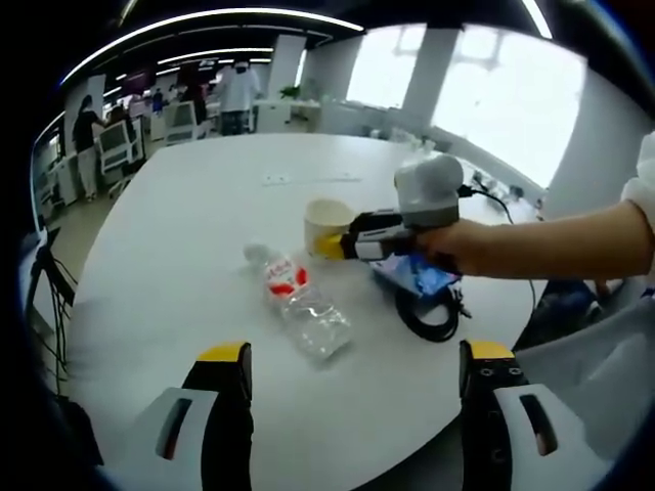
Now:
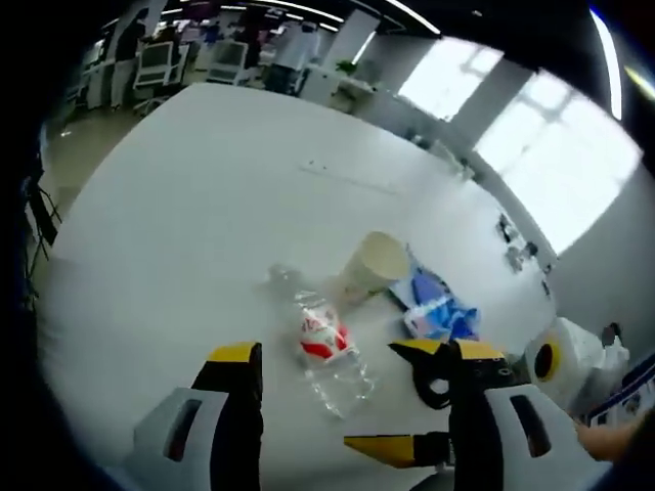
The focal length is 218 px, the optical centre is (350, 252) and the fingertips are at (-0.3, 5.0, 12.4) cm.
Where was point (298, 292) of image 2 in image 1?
[267, 261]
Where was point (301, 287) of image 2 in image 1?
[269, 258]
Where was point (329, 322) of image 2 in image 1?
[289, 268]
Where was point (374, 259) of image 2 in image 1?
[318, 216]
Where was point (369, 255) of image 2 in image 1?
[314, 214]
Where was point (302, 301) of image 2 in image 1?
[268, 263]
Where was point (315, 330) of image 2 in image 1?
[279, 275]
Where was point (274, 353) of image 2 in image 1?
[258, 319]
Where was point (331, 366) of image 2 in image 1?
[298, 302]
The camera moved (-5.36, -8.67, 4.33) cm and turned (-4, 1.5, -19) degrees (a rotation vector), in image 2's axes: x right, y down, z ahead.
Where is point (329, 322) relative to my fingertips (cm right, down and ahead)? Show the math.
Match in image 1: (289, 268)
Lens distortion: small
Corrected for the turn = (289, 268) rotated by (4, -1.5, 19) degrees = (283, 231)
Disparity in y = 231 - 322 = -91 px
Pixels from centre = 231 - 252 = -21 px
Depth = (focal length × move down - pixels from centre × move ahead) / disparity = (218 × (-8.67) - (-21) × 4.33) / (-91) = (-1890.06 - (-90.93)) / (-91) = -1799.13 / (-91) = 19.8 cm
Right of the camera ≈ -2.0 cm
Down from the camera ≈ 6.6 cm
From the fingertips = (right, down, depth) - fingertips = (-2.0, 6.6, 19.8) - (-0.3, 5.0, 12.4) = (-1.7, 1.6, 7.4) cm
Is that point where the fingertips would close? no
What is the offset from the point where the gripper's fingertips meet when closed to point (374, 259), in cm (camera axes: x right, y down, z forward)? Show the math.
Match in image 1: (318, 216)
Lens distortion: small
Corrected for the turn = (318, 216) rotated by (4, -1.5, 19) degrees = (328, 191)
Disparity in y = 191 - 259 = -68 px
Pixels from centre = 191 - 252 = -61 px
Depth = (focal length × move down - pixels from centre × move ahead) / disparity = (218 × (-8.67) - (-61) × 4.33) / (-68) = (-1890.06 - (-264.13)) / (-68) = -1625.93 / (-68) = 23.9 cm
Right of the camera = (x - centre x) × depth / focal length = (374 - 350) × 23.9 / 218 = 2.6 cm
Down from the camera = (y - centre y) × depth / focal length = (259 - 252) × 23.9 / 218 = 0.8 cm
From the fingertips = (right, down, depth) - fingertips = (2.6, 0.8, 23.9) - (-0.3, 5.0, 12.4) = (2.9, -4.2, 11.5) cm
Is that point where the fingertips would close? no
